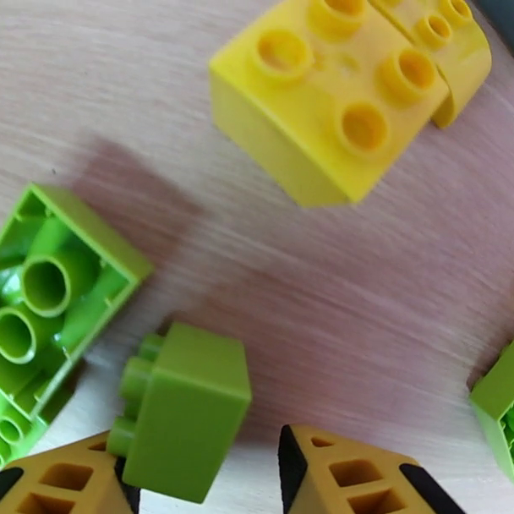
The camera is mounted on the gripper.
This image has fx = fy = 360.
(1) Measure the gap from the fingertips to the yellow brick located at (322, 90).
Solution: approx. 88 millimeters
(2) tool tip to the green lego located at (186, 386), distance please
Solution: approx. 39 millimeters
